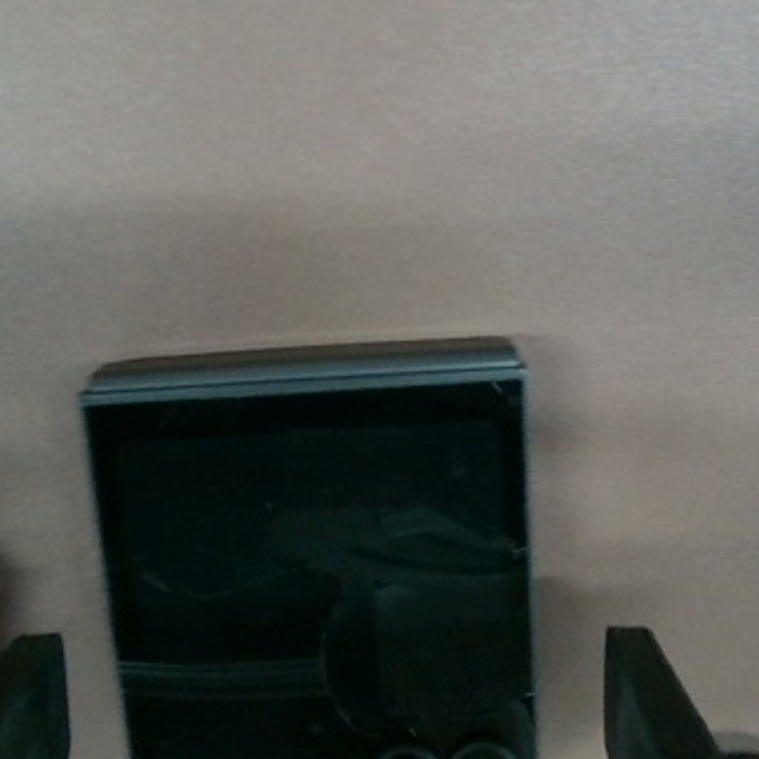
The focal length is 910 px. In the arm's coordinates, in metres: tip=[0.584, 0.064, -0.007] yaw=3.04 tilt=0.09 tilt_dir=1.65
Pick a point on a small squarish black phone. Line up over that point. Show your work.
Small squarish black phone: at (313, 588)
Spot straight below the gripper: (340, 648)
Offset right in the picture ≈ -0.003 m
Offset up in the picture ≈ 0.018 m
Picture right, in the arm's axes = (cos(yaw), sin(yaw)) = (cos(3.04), sin(3.04)) = (-0.995, 0.101)
Picture up, in the arm's axes = (-sin(yaw), cos(yaw)) = (-0.101, -0.995)
Move = offset right × picture right + offset up × picture up = -0.003 × (-0.995, 0.101) + 0.018 × (-0.101, -0.995) = (0.001, -0.018) m
Goal = tip + move = (0.584, 0.064) + (0.001, -0.018) = (0.585, 0.046) m
Length of the move = √(0.001² + (-0.018)²) = 0.018 m
Lined up before moving (within 0.02 m)? 0.018 < 0.02, so yes
